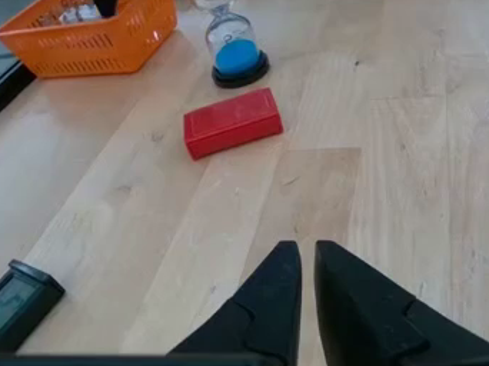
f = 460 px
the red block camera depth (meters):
0.291
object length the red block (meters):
0.060
